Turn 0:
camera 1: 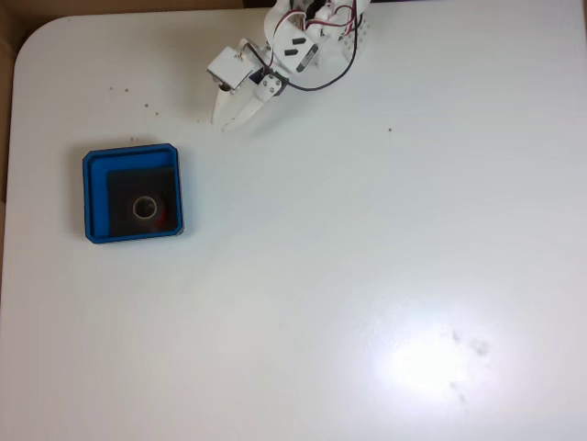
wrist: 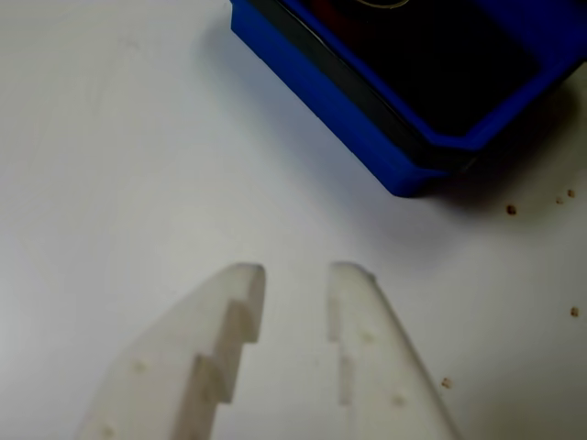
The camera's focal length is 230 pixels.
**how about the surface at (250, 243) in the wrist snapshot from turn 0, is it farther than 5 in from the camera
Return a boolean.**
true

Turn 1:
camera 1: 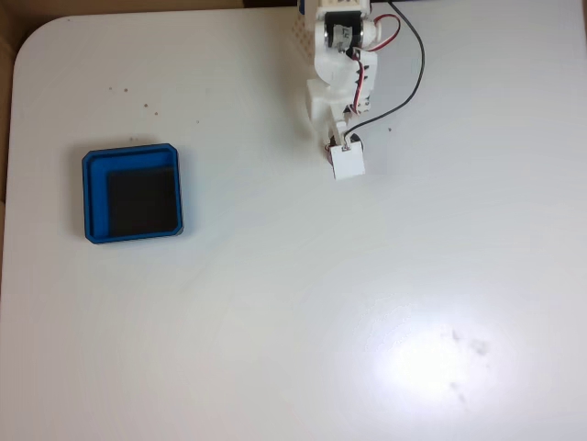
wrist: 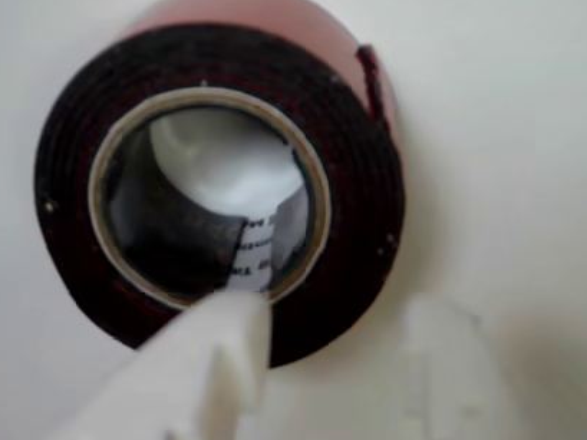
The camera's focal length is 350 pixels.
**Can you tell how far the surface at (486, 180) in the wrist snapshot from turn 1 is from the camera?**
4.9 in from the camera.

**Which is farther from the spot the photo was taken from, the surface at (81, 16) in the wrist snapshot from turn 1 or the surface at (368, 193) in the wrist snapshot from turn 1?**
It would be the surface at (81, 16) in the wrist snapshot from turn 1.

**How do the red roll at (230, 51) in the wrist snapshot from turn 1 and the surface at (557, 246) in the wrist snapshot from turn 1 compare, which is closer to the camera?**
The red roll at (230, 51) in the wrist snapshot from turn 1 is nearer the lens.

